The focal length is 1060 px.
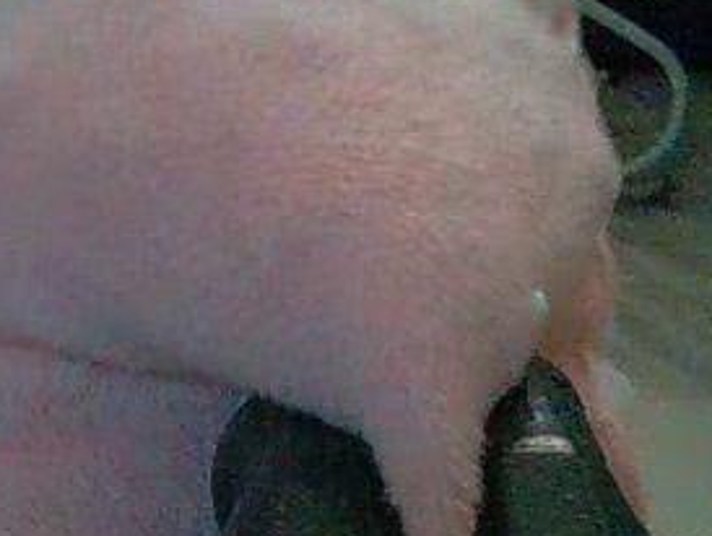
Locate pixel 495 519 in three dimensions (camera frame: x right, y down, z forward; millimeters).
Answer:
(9, 17, 68)

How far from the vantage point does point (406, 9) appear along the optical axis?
97mm

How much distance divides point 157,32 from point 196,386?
0.031 metres

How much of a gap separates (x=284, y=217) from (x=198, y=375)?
0.058 ft

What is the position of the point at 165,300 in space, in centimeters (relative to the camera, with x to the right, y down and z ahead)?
(-1.4, 0.3, 7.7)

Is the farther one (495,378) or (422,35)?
(422,35)

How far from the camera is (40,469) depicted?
0.092 metres

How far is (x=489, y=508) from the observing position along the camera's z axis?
0.227 ft

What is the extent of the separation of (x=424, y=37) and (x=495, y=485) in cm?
4.0

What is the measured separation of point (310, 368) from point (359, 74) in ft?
0.088

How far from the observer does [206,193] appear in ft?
0.251

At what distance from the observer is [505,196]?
2.95 inches

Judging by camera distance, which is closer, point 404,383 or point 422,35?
point 404,383

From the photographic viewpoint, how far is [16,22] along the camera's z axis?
0.106 m

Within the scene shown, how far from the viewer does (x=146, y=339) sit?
0.081 meters

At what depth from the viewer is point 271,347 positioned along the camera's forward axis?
70 mm

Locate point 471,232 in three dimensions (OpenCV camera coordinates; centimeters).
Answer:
(0.8, -0.2, 7.0)

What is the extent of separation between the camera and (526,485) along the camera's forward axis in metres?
0.070

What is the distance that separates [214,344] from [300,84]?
2.2 cm
